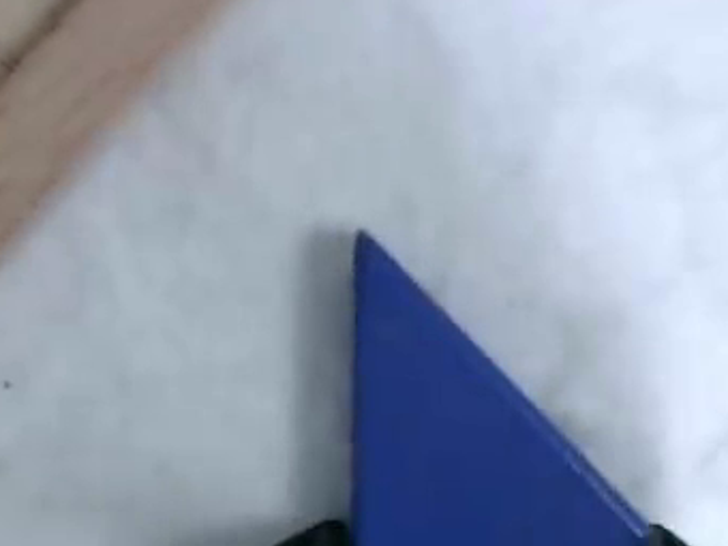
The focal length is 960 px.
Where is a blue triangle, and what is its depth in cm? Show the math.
Position in the image: (487, 525)
Opposite edges: (352, 509), (630, 509)
Apparent span = 630 - 352 = 278 px
Physical span: about 3.2 cm
Distance from the camera = focal length * physical span / apparent span = 960 * 3.2 / 278 = 11.1 cm
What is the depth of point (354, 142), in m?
0.11
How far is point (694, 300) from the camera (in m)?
0.11
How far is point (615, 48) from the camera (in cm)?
10.5
